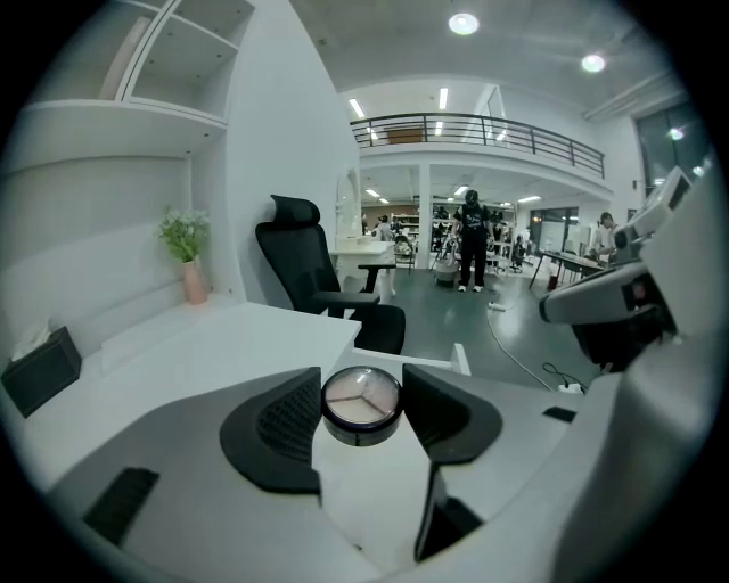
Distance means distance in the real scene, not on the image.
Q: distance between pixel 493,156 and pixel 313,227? I'd say 449.8 cm.
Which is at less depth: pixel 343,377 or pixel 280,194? Pixel 343,377 is in front.
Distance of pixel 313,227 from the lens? Approximately 102.6 cm.
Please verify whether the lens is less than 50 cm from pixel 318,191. Nope.
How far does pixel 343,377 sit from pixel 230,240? It's about 49.5 cm.
